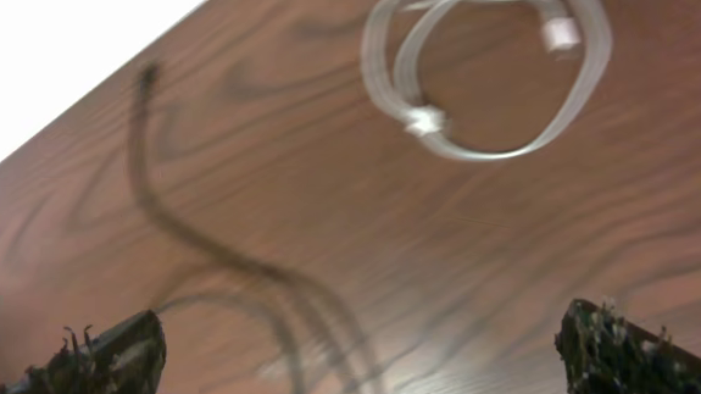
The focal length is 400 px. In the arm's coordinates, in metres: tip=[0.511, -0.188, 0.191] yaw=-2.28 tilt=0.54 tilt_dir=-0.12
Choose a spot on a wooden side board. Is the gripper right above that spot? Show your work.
Wooden side board: pixel (456, 249)
Spot straight below the gripper: (440, 255)
Gap right in the image ≈ 0.012 m
Gap up in the image ≈ 0.005 m
Image right, in the arm's axes = (cos(yaw), sin(yaw)) = (cos(-2.28), sin(-2.28)) = (-0.651, -0.759)
Image up, in the arm's axes = (-sin(yaw), cos(yaw)) = (0.759, -0.651)
Move = gap right * image right + gap up * image up = 0.012 * (-0.651, -0.759) + 0.005 * (0.759, -0.651) = (-0.004, -0.012) m
Goal = tip + move = (0.511, -0.188) + (-0.004, -0.012) = (0.507, -0.200) m
Distance to move = sqrt((-0.004)^2 + (-0.012)^2) = 0.013 m
Lined up (within 0.02 m)? 0.013 < 0.02, so yes
